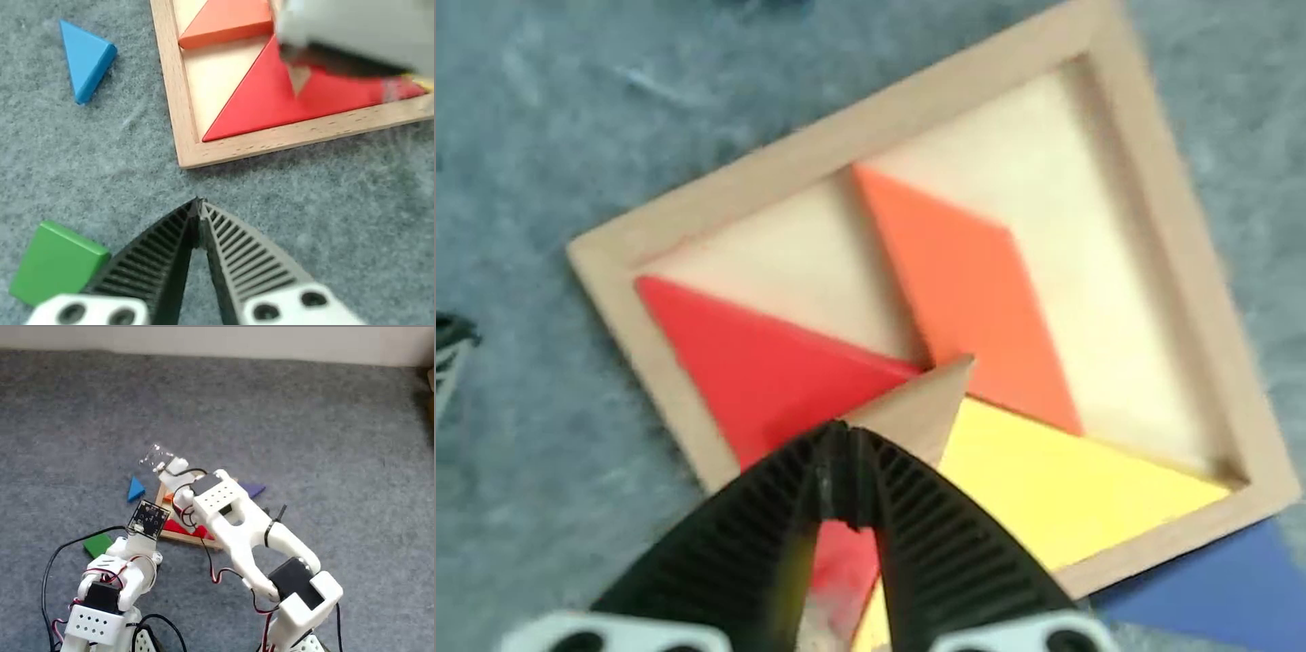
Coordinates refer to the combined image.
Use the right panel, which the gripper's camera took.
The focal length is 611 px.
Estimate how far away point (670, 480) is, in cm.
13.8
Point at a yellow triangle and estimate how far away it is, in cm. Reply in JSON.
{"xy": [1062, 490], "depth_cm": 13.3}
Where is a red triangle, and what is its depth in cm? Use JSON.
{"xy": [751, 374], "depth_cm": 12.5}
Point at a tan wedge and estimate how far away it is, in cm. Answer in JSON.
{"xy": [915, 399], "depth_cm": 12.4}
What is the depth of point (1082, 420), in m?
0.136
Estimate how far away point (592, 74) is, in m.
0.119
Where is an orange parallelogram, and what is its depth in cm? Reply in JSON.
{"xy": [966, 286], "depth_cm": 12.6}
